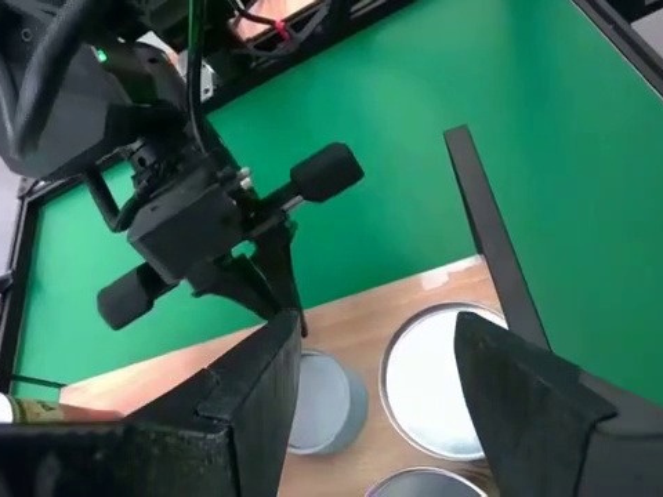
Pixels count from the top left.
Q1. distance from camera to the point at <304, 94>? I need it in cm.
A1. 52.6 centimeters

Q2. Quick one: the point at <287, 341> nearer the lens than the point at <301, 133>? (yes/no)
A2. Yes

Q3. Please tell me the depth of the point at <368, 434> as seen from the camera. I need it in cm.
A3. 28.9 centimeters

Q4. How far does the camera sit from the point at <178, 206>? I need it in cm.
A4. 21.5 centimeters

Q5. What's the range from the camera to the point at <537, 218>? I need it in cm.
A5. 34.9 centimeters

